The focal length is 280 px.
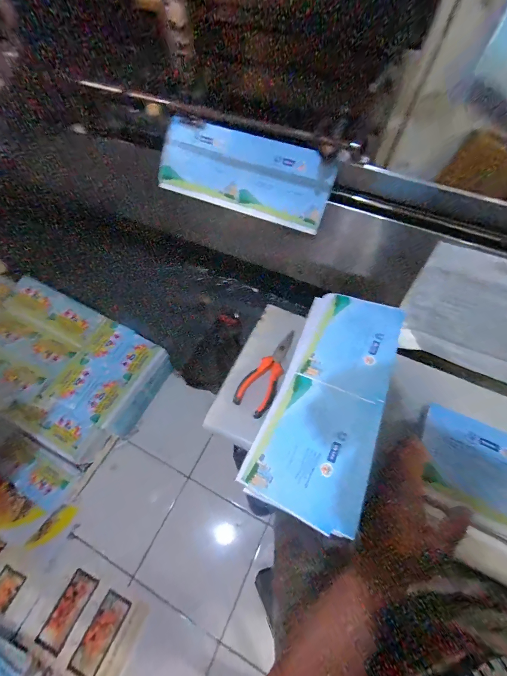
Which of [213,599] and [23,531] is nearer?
[213,599]

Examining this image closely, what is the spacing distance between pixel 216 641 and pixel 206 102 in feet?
4.33

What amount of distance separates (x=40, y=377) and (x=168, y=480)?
22.28 inches

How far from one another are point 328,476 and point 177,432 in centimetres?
82.5

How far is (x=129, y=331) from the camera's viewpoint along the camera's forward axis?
996 millimetres

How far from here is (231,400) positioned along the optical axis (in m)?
0.45

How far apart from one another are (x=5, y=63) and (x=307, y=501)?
87.5 cm

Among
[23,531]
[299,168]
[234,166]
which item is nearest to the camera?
[299,168]

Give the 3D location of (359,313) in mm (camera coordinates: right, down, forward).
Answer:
(161, -38, 427)

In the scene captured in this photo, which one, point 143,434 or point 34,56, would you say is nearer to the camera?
point 34,56

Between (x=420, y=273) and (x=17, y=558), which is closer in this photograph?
(x=420, y=273)

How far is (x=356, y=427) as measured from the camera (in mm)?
341

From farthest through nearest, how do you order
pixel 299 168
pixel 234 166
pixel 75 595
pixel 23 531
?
pixel 23 531 → pixel 75 595 → pixel 234 166 → pixel 299 168

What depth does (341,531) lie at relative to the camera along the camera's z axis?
29.0 centimetres

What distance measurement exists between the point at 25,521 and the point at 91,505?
225mm

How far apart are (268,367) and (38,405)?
3.051 feet

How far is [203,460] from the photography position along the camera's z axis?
40.14 inches

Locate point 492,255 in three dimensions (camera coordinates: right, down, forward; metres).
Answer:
(0.351, -0.121, 0.414)

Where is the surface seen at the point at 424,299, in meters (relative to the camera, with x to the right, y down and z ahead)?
(0.302, -0.068, 0.497)

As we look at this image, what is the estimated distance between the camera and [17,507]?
952 mm

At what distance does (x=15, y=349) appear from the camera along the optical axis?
970mm

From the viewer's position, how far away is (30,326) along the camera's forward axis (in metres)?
0.96

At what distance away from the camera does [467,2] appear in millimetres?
558
